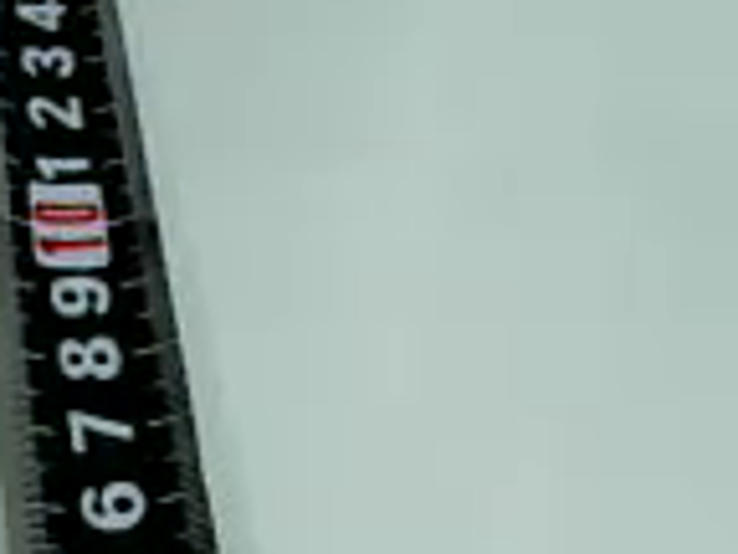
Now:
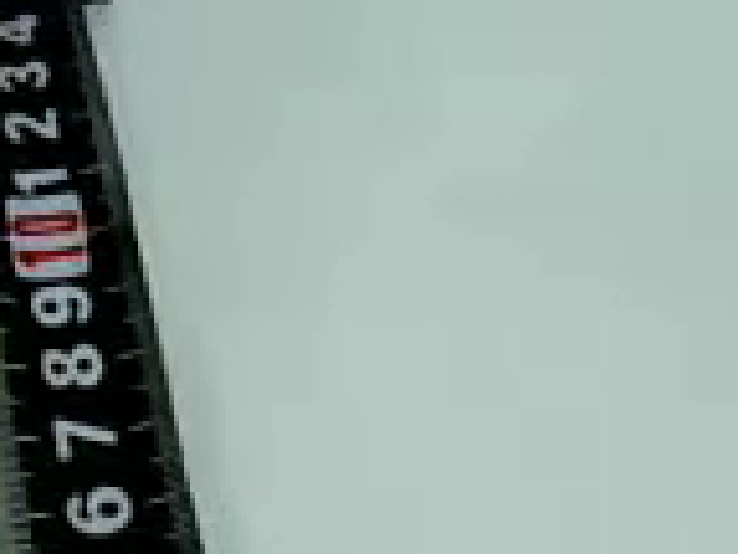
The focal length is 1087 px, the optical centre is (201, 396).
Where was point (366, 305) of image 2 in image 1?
[344, 152]
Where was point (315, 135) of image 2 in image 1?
[302, 6]
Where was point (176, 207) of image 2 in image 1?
[171, 63]
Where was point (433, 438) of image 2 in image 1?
[402, 272]
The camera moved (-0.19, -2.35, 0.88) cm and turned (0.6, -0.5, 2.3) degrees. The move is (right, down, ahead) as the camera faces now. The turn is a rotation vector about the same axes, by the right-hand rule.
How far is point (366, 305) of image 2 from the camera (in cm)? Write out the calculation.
Match in image 1: (344, 152)
Lens distortion: small
Corrected for the turn = (344, 152) rotated by (-0.6, 0.5, -2.3) degrees = (344, 158)
Shift in y = 158 - 305 = -147 px
Pixels from centre = 158 - 396 = -238 px
Depth = (focal length * move down - pixels from centre * move ahead) / shift = (1087 * (-2.35) - (-238) * 0.88) / (-147) = (-2554.45 - (-209.44)) / (-147) = -2345.01 / (-147) = 16.0 cm
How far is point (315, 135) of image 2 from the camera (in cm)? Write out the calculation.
Match in image 1: (302, 6)
Lens distortion: too large to triangulate
Depth by eye: about 16.5 cm
